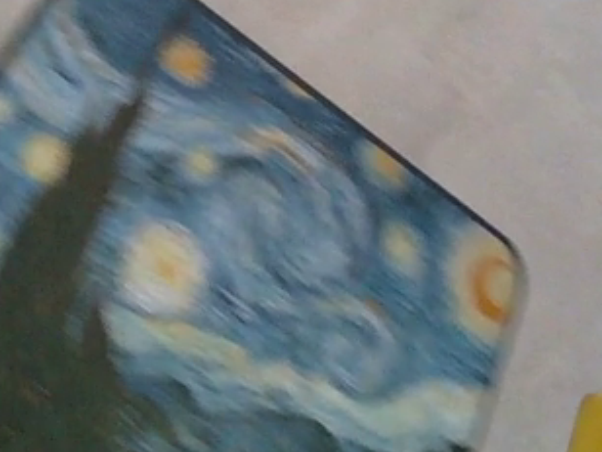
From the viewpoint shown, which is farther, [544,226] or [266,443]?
[544,226]

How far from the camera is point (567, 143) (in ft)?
1.311

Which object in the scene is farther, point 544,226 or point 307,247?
point 544,226

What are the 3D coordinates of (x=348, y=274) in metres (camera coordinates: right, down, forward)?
(0.013, 0.013, 0.220)

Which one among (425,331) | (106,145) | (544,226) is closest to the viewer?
(106,145)

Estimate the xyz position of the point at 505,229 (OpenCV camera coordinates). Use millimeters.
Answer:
(93, 1, 368)

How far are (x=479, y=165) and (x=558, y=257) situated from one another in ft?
0.205

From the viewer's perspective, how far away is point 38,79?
0.176 meters

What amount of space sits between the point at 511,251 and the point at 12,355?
161 mm

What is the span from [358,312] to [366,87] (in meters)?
0.139

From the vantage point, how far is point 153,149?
19.1cm

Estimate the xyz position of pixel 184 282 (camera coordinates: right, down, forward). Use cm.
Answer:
(-2.9, 1.4, 19.2)

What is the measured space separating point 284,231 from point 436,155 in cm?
15.7

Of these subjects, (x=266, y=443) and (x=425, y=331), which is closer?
(x=266, y=443)

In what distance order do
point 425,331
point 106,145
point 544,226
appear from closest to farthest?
1. point 106,145
2. point 425,331
3. point 544,226

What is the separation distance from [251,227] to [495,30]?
8.98 inches

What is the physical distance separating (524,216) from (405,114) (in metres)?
0.081

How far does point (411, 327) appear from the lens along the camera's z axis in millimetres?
231

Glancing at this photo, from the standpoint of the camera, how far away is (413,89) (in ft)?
1.135

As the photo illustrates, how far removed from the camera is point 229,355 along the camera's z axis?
19.6 cm

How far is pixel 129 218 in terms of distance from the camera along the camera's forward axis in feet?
0.609

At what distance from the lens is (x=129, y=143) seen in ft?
0.615

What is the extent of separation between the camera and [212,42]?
204 mm
